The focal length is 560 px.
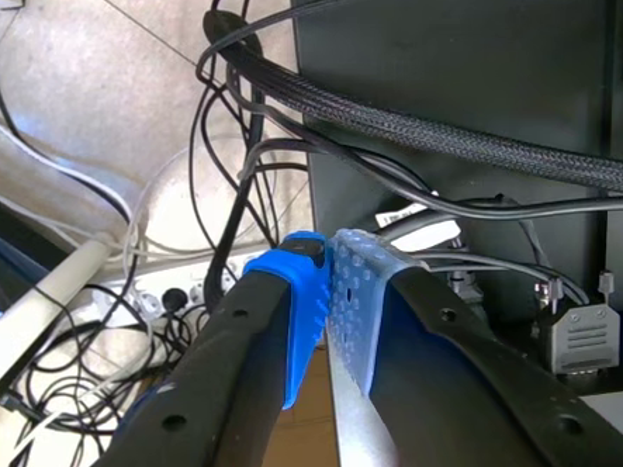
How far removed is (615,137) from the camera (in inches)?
11.81

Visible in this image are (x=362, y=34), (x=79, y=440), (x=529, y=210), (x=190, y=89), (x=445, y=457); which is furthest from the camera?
(x=79, y=440)

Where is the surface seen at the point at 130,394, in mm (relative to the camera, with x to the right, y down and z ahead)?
(-285, 253, 852)

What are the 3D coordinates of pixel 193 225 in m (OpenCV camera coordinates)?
(-0.174, -0.011, 0.803)

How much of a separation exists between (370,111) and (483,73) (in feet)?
0.232

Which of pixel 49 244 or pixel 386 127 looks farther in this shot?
pixel 49 244

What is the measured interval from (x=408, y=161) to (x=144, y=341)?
0.650 m

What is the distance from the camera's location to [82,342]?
32.16 inches

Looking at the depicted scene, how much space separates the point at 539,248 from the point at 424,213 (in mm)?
62

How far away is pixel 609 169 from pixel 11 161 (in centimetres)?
76.1

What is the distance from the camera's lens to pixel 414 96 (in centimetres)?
29.3

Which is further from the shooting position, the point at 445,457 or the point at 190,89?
the point at 190,89

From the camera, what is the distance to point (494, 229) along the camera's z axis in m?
0.303

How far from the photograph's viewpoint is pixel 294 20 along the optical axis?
0.929 feet

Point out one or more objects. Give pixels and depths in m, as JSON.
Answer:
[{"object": "black cabinet", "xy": [506, 23], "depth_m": 0.285}]

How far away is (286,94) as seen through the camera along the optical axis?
279 millimetres

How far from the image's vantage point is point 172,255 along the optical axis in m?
0.813

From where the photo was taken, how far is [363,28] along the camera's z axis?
0.282m
